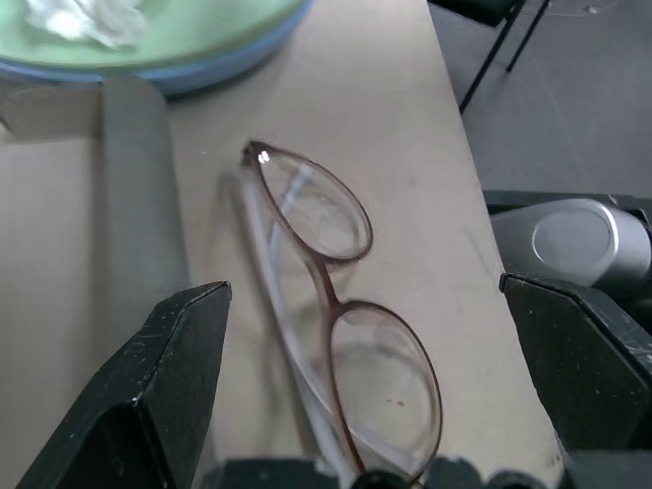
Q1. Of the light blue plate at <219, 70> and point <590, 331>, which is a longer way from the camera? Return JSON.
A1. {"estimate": "light blue plate at <219, 70>"}

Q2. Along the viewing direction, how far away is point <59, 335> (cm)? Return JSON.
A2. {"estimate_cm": 12.7}

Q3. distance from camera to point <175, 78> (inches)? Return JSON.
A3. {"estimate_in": 6.5}

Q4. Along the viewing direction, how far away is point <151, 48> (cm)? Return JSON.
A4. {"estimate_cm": 16.1}

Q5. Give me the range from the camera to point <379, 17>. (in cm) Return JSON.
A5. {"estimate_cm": 22.1}

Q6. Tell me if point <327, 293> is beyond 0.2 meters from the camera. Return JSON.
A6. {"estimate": false}

